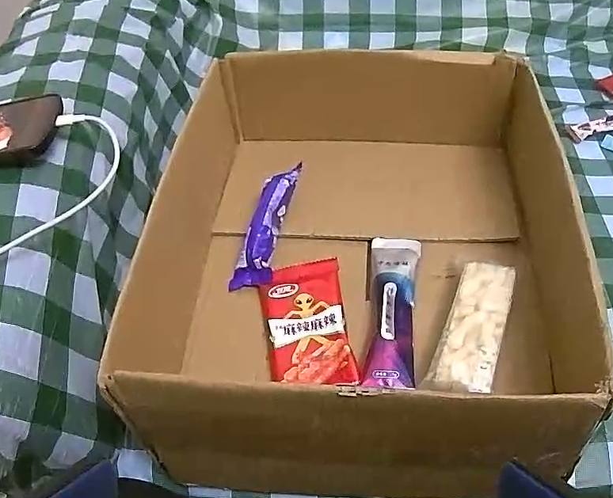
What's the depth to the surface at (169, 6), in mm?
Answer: 660 mm
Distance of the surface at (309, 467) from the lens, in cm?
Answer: 34.2 cm
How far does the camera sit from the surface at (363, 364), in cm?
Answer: 39.9 cm
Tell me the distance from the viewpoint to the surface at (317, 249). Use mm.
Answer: 483 mm
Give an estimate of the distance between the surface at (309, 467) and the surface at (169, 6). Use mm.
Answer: 560 mm
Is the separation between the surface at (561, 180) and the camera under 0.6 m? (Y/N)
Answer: Y
